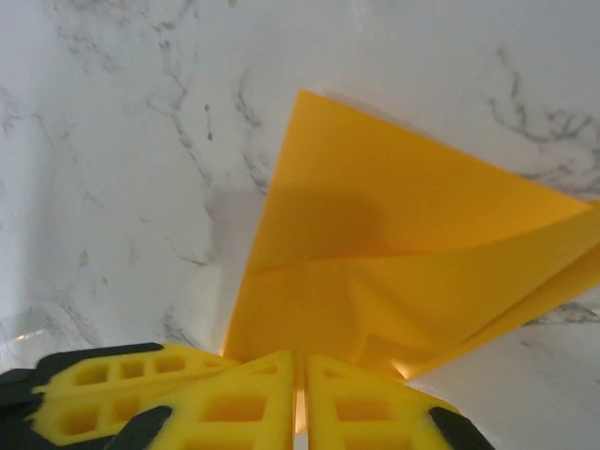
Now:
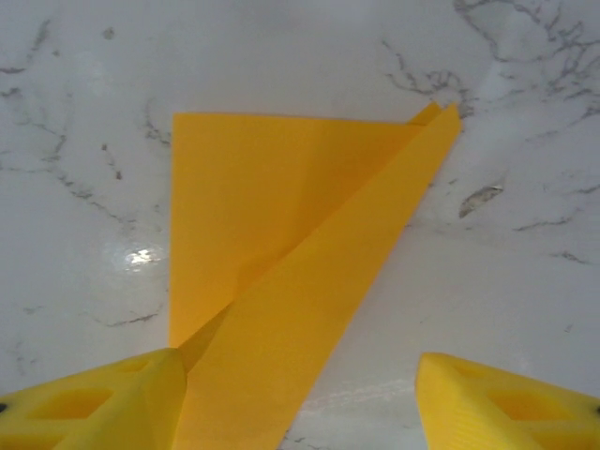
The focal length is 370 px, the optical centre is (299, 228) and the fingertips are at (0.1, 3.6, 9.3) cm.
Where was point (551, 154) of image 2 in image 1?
out of view
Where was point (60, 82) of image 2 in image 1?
[193, 42]
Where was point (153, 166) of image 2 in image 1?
[233, 136]
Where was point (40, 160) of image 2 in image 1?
[168, 106]
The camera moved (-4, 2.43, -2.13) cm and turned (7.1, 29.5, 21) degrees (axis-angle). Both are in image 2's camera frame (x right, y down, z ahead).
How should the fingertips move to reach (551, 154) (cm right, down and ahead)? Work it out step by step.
Same point in image 1: out of view, so can't triangulate
Depth by eye: about 11.0 cm
Right of the camera = (x - centre x) * depth / focal length = (551 - 299) * 11.0 / 370 = 7.5 cm
Down from the camera = (y - centre y) * depth / focal length = (154 - 228) * 11.0 / 370 = -2.2 cm
From the fingertips = (right, down, depth) - fingertips = (7.5, -2.2, 11.0) - (0.1, 3.6, 9.3) = (7.4, -5.8, 1.7) cm
Would closing now pinch that exact spot? no
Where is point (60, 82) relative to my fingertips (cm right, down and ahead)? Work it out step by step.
Same point in image 1: (193, 42)
Lens distortion: small
Without the rotation = (193, 42) rotated by (-7.1, -29.5, -21) degrees = (-143, 142)
Shift in x = -143 - 60 = -203 px
Pixels from centre = -143 - 299 = -442 px
Depth = (focal length * move right - pixels from centre * move ahead) / shift = (370 * (-4) - (-442) * (-2.13)) / (-203) = (-1480 - 941.46) / (-203) = -2421.46 / (-203) = 11.9 cm
Right of the camera: about -7.8 cm
Down from the camera: about -4.8 cm
From the fingertips = (right, down, depth) - fingertips = (-7.8, -4.8, 11.9) - (0.1, 3.6, 9.3) = (-7.9, -8.4, 2.6) cm
Would closing now pinch that exact spot? no
